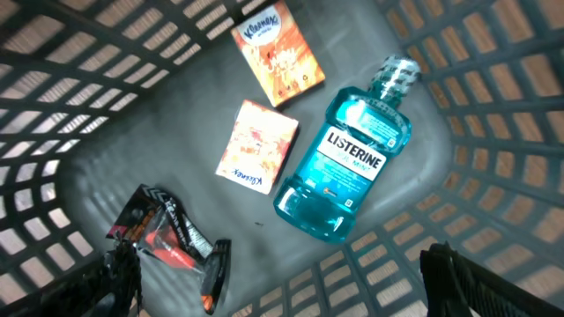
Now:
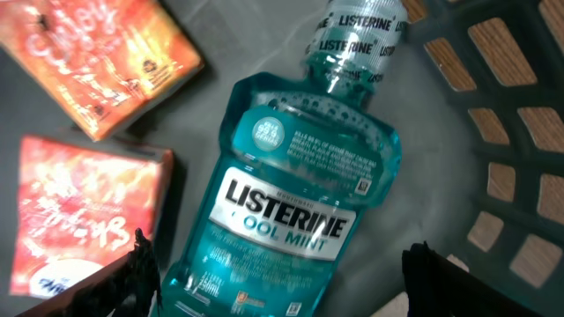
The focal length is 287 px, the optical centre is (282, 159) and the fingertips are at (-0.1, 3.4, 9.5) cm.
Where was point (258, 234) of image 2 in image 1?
[339, 159]
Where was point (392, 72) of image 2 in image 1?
[412, 95]
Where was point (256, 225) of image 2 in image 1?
[340, 154]
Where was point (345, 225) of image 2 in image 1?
[380, 162]
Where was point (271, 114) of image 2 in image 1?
[356, 104]
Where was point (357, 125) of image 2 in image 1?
[391, 113]
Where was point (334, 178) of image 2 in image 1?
[379, 136]
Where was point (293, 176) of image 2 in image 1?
[361, 132]
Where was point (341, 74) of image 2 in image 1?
[388, 91]
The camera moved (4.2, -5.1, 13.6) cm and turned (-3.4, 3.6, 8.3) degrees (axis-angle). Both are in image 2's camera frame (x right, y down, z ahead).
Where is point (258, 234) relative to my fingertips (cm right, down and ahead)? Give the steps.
Same point in image 1: (339, 159)
Lens distortion: small
With the camera's turn undone = (339, 159) rotated by (3.4, -3.6, -8.3) degrees = (319, 135)
Shift in y = 135 - 234 = -99 px
Pixels from centre = 135 - 159 = -24 px
Depth = (focal length * move down - pixels from centre * move ahead) / shift = (287 * (-5.1) - (-24) * 13.6) / (-99) = (-1463.7 - (-326.4)) / (-99) = -1137.3 / (-99) = 11.5 cm
Right of the camera = (x - centre x) * depth / focal length = (258 - 282) * 11.5 / 287 = -1.0 cm
Down from the camera = (y - centre y) * depth / focal length = (234 - 159) * 11.5 / 287 = 3.0 cm
Offset = (right, down, depth) - fingertips = (-1.0, 3.0, 11.5) - (-0.1, 3.4, 9.5) = (-0.9, -0.4, 2.0) cm
If I closed now, would that point be between the fingertips? no
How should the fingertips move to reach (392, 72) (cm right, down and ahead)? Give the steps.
Same point in image 1: (412, 95)
Lens distortion: small
With the camera's turn undone = (412, 95) rotated by (3.4, -3.6, -8.3) degrees = (381, 62)
Shift in x = 381 - 392 = -11 px
Pixels from centre = 381 - 282 = 99 px
Depth = (focal length * move right - pixels from centre * move ahead) / shift = (287 * 4.2 - 99 * 13.6) / (-11) = (1205.4 - 1346.4) / (-11) = -141 / (-11) = 12.8 cm
Right of the camera = (x - centre x) * depth / focal length = (392 - 282) * 12.8 / 287 = 4.9 cm
Down from the camera = (y - centre y) * depth / focal length = (72 - 159) * 12.8 / 287 = -3.9 cm
Offset = (right, down, depth) - fingertips = (4.9, -3.9, 12.8) - (-0.1, 3.4, 9.5) = (5.0, -7.3, 3.3) cm
If I closed now, would that point be between the fingertips? no
